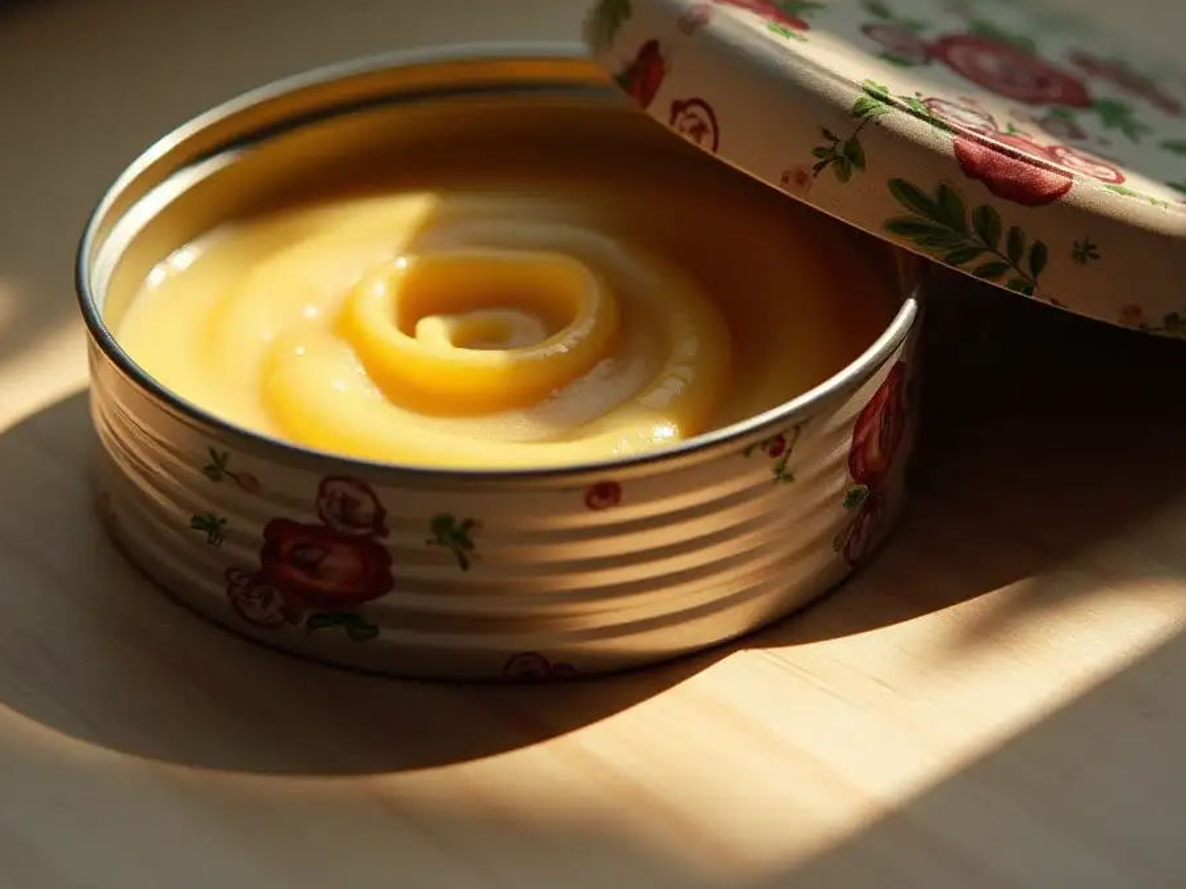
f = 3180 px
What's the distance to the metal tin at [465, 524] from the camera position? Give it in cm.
31.6cm.
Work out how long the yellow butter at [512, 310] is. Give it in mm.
88mm.
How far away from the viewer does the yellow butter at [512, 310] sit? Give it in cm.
36.9cm.
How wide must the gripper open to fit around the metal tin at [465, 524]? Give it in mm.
84mm.
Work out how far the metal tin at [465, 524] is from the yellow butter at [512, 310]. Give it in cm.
5.7cm.
